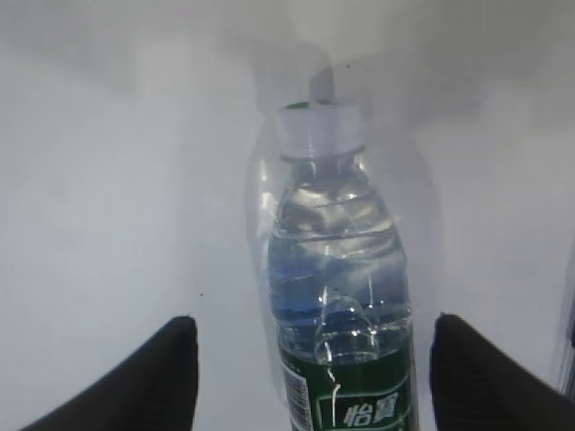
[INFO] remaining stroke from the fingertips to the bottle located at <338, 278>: 2.7 inches
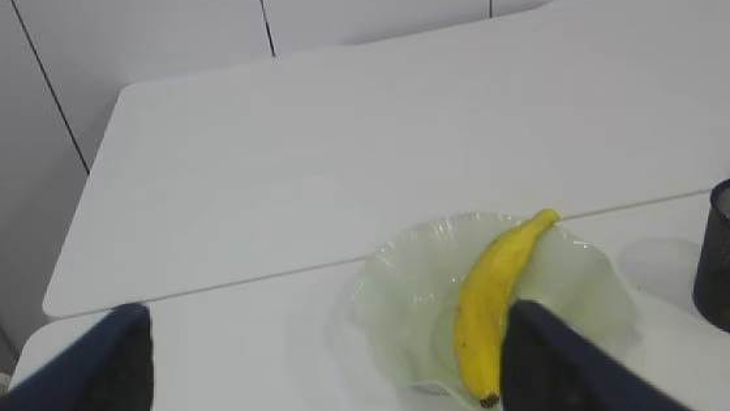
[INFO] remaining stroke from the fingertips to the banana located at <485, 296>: 14.3 inches
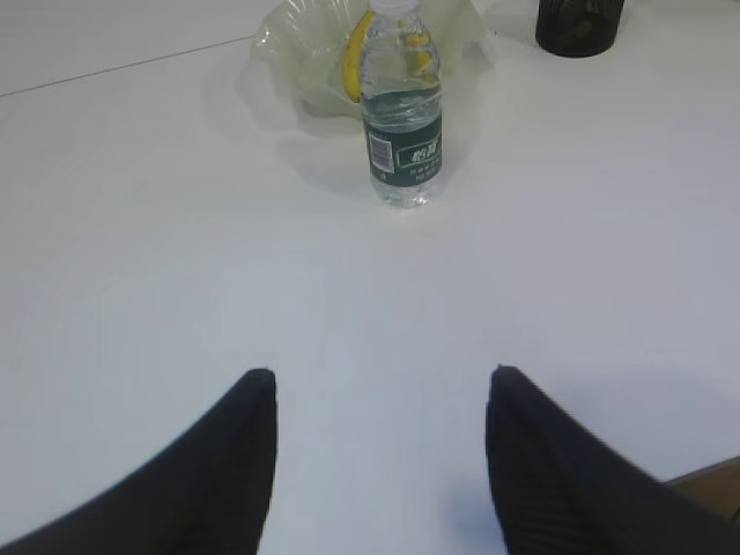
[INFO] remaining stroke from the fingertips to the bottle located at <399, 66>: 11.7 inches
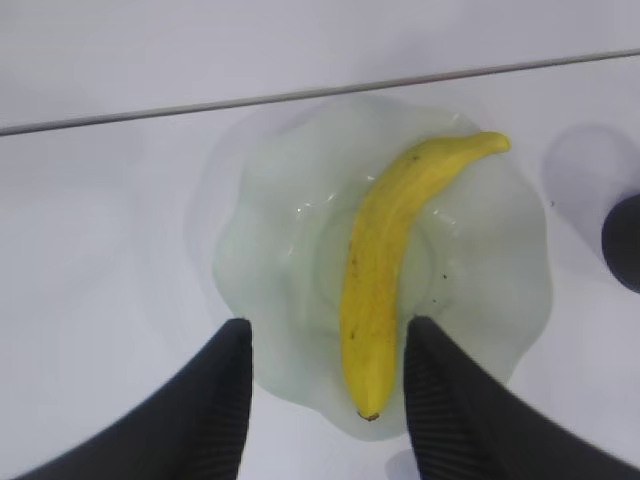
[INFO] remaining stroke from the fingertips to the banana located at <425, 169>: 8.7 inches
